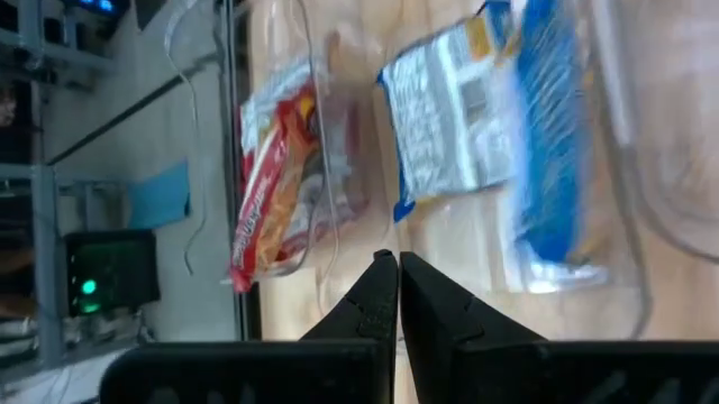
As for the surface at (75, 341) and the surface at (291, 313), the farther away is the surface at (75, 341).
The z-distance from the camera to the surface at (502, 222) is 26.6 cm.
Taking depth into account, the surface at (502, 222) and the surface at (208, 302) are 212.0 cm apart.
